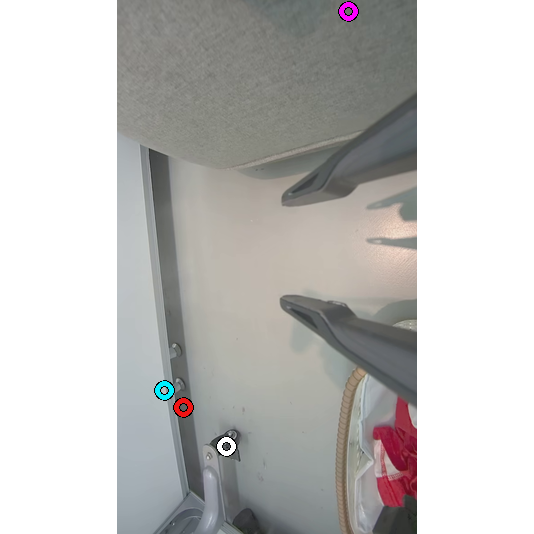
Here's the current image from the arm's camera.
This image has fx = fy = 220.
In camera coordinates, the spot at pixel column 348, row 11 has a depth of 92 mm.
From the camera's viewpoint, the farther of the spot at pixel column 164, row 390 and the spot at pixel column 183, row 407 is the spot at pixel column 183, row 407.
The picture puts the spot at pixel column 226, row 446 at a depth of 505 mm.
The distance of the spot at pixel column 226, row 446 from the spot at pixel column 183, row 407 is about 217 mm.
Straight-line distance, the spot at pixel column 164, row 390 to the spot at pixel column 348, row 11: 670 mm.
